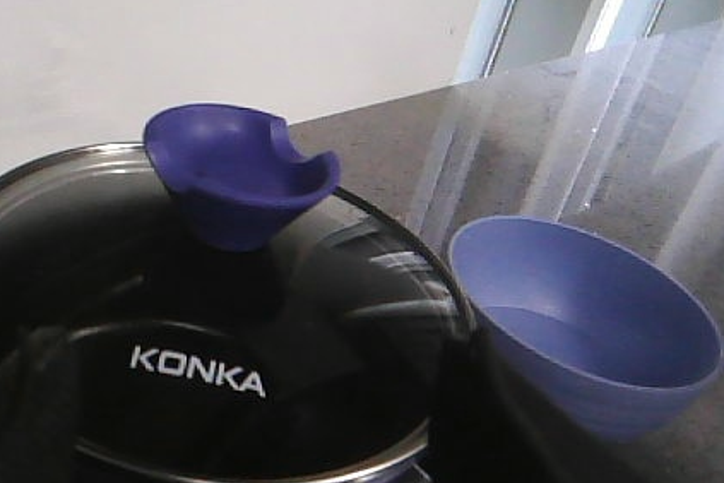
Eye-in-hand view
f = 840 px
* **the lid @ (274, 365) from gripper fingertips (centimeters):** 12
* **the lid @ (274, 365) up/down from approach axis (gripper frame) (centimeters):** down by 6
